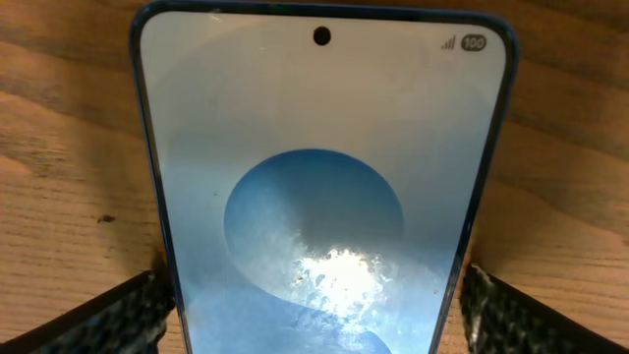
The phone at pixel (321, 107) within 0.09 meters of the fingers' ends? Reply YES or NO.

YES

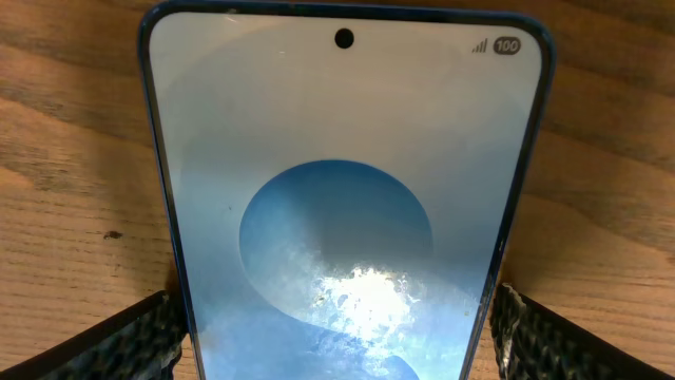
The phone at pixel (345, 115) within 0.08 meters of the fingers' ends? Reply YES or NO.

YES

